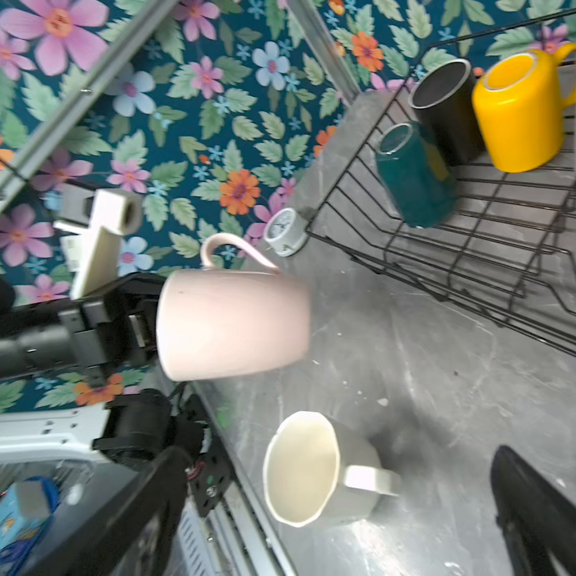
To pan the camera from the white mug at (x=321, y=476) toward the pale pink mug at (x=232, y=317), which way should it not turn, left or right?
=> right
In the camera image, which one lacks the other on its right side: the white mug at (x=321, y=476) or the pale pink mug at (x=232, y=317)?
=> the white mug
If a point cloud filter discards everything beyond a cutoff distance, which of the pale pink mug at (x=232, y=317) or the white mug at (x=321, y=476) could survive while the other is cut?
=> the pale pink mug
